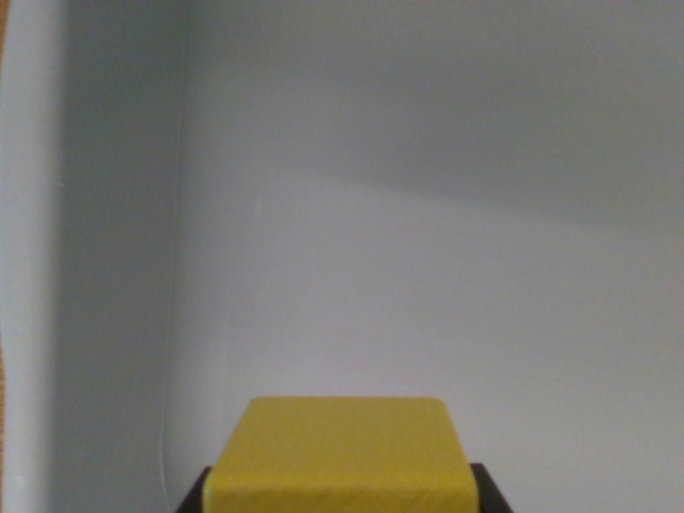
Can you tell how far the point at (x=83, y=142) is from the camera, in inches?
Roughly 9.3 in from the viewpoint.
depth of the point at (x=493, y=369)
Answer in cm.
Around 33.0 cm.
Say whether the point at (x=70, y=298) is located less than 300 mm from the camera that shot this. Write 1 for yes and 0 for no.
1
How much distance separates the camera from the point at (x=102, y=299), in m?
I'd say 0.259 m.
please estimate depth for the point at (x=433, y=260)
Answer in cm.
Close to 32.5 cm.
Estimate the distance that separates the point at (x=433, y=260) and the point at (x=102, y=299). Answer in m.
Somewhere around 0.156 m.
